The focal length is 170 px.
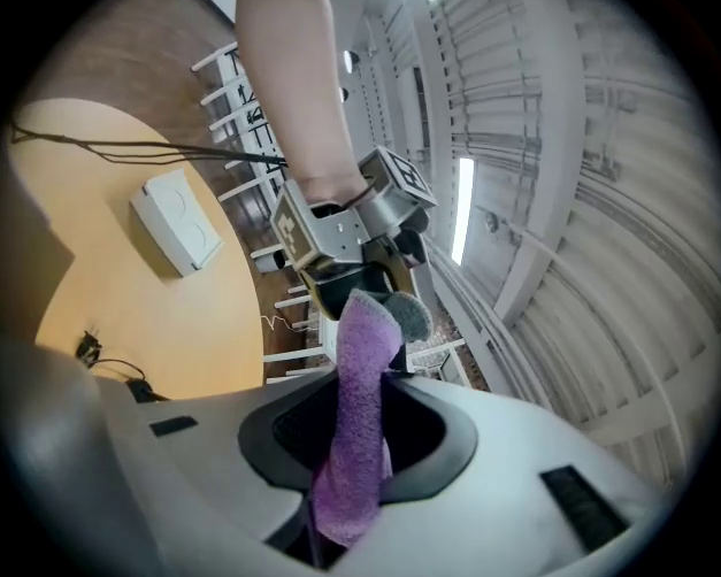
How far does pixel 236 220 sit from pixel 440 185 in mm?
2970

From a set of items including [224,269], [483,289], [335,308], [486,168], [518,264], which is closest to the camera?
[335,308]

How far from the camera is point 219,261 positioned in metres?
0.465

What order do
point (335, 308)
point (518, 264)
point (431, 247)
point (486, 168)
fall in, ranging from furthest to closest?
point (431, 247) → point (486, 168) → point (518, 264) → point (335, 308)

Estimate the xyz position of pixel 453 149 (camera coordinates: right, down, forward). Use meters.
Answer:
(1.421, -2.097, 1.997)

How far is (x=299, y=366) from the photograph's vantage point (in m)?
2.246

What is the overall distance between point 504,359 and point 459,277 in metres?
1.254

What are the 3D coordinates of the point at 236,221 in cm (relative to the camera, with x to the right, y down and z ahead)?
(-138.2, -74.4, 159.7)

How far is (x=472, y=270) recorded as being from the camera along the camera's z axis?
2.559 metres

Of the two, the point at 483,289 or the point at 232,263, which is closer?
the point at 232,263

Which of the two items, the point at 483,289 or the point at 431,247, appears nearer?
the point at 483,289

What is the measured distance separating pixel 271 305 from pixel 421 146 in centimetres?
343.4

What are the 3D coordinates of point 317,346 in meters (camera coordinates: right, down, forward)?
(-0.622, 0.854, 2.423)

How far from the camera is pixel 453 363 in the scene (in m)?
1.495

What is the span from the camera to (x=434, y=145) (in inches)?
78.87

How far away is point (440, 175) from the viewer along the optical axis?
230.1 centimetres

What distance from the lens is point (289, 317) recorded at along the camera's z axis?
2371mm

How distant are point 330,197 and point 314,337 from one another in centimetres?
263.2

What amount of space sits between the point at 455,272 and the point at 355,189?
2681 millimetres

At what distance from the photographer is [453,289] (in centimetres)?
277.6

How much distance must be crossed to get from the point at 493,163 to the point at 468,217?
86.1 cm

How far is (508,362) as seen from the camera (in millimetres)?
1510

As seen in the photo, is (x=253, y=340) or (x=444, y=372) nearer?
(x=253, y=340)
